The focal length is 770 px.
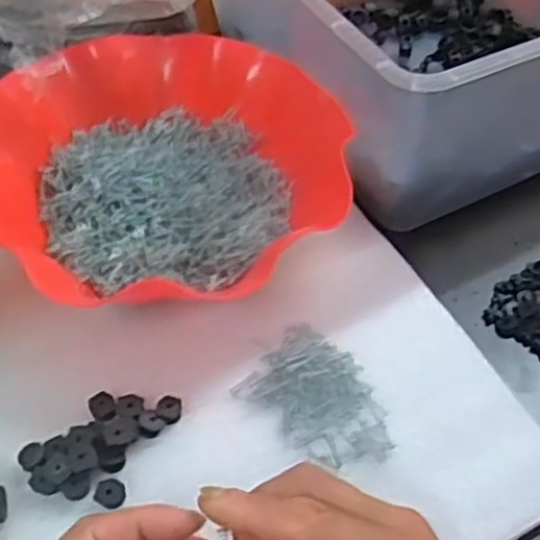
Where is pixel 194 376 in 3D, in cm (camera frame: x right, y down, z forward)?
(-4.1, 5.9, 43.0)

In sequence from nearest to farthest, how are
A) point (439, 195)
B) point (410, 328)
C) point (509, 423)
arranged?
point (509, 423) < point (410, 328) < point (439, 195)

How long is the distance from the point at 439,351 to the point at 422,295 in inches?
1.64

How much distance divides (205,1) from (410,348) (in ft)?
1.113

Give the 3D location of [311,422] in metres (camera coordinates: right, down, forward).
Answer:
(0.022, 0.081, 0.404)

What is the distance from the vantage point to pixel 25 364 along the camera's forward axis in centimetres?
43.5

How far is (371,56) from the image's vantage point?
40.4 centimetres

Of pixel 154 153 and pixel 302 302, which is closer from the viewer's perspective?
pixel 302 302

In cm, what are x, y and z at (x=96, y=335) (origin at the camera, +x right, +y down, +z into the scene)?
(-9.6, 3.7, 44.6)

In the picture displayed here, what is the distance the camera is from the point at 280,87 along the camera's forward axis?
0.508 meters

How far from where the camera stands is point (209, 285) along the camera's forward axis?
17.84 inches

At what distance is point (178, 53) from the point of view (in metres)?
0.532

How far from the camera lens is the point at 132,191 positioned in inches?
19.32

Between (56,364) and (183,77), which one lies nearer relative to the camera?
(56,364)

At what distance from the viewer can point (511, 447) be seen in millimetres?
389

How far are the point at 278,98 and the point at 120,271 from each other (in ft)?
0.522

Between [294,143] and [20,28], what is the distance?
0.599 ft

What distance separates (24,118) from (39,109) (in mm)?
12

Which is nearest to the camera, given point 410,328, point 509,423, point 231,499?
point 231,499

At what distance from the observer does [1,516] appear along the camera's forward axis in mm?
372

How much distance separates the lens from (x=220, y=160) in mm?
517

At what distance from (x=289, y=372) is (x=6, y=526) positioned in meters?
0.154

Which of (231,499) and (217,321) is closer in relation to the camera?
(231,499)
